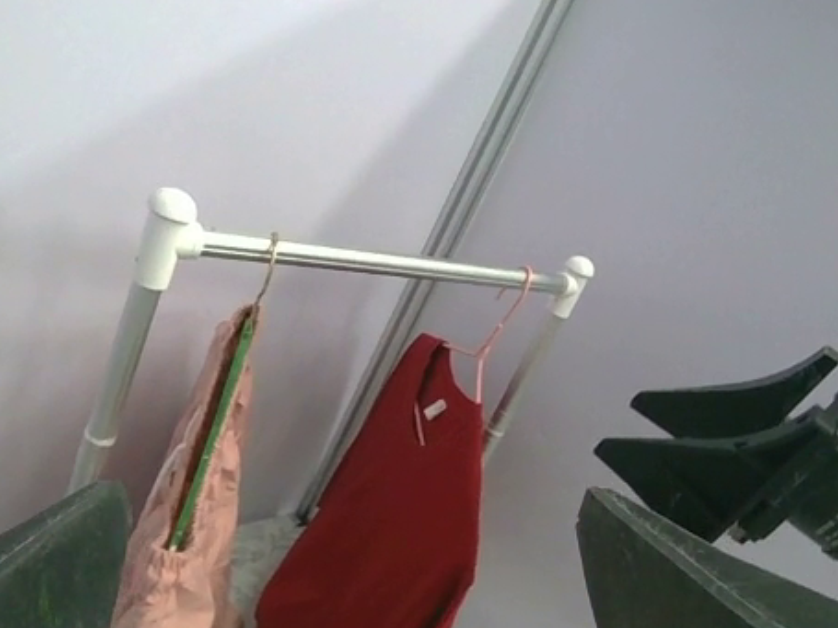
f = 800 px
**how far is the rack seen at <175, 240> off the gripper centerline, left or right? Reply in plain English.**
The sideways correction needed to align the end effector with the rack seen at <175, 240> is 12.0 cm to the left.

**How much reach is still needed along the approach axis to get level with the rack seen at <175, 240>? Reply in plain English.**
To be level with the rack seen at <175, 240>, the gripper must still advance 31.9 cm.

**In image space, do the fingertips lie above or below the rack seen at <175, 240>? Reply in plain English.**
The fingertips appear below the rack seen at <175, 240> in the picture.

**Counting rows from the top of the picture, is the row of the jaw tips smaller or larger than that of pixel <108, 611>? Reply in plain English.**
The row number is smaller for the jaw tips.

